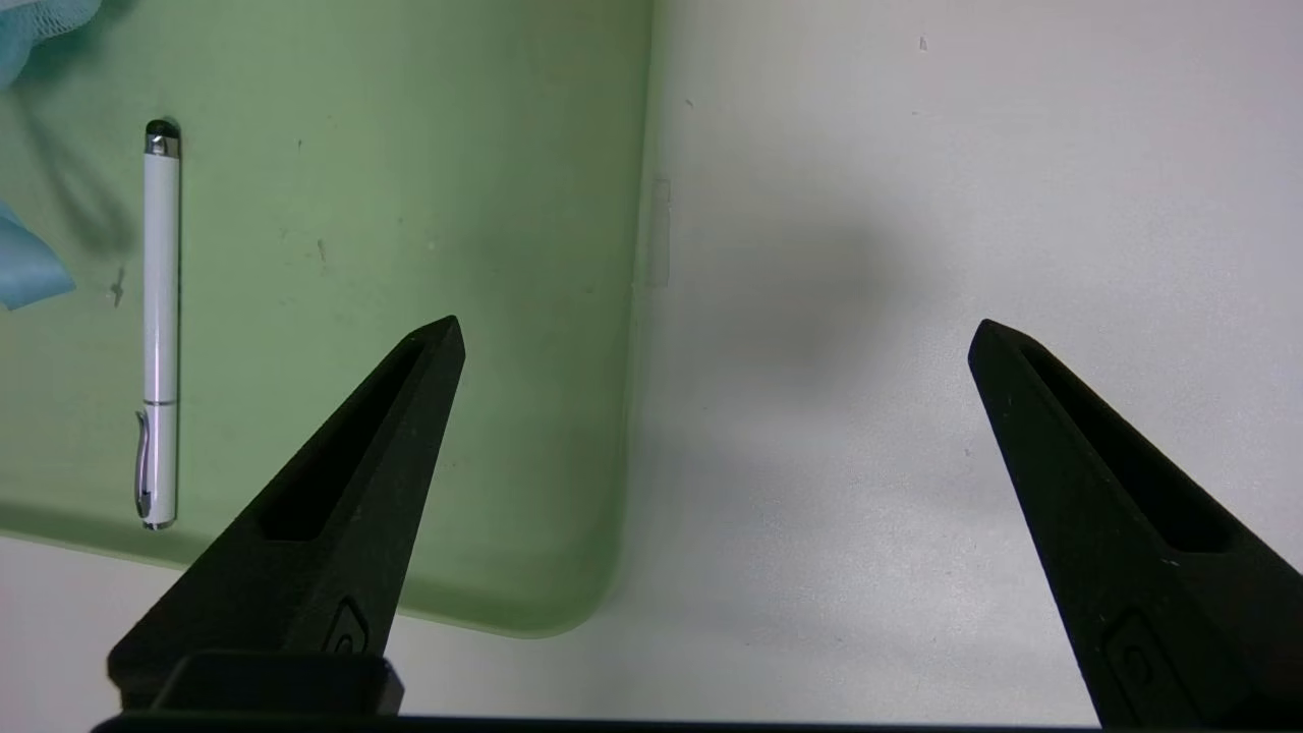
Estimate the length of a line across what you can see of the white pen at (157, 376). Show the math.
Physical size ~ 14.0 cm
Opposite edges: (154, 529), (163, 120)
Apparent size = sqrt((163 - 154)**2 + (529 - 120)**2) = 409 px
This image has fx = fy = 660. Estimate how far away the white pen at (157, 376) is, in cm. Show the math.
Depth = focal length * physical size / apparent size = 660 * 14.0 / 409 = 22.6 cm
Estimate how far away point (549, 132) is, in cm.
19.2
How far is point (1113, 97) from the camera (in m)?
0.166
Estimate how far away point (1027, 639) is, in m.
0.193
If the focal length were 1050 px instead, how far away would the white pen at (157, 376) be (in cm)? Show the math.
Depth = focal length * physical size / apparent size = 1050 * 14.0 / 409 = 35.9 cm
